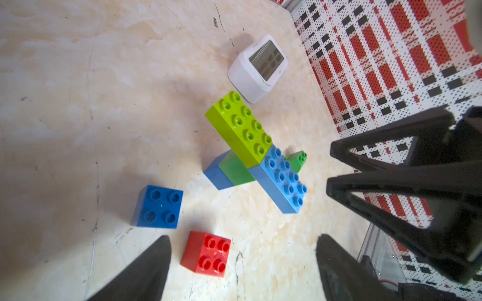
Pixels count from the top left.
**Question:** how long the red brick in real life
Tell me briefly.
**Answer:** Roughly 4.6 cm.

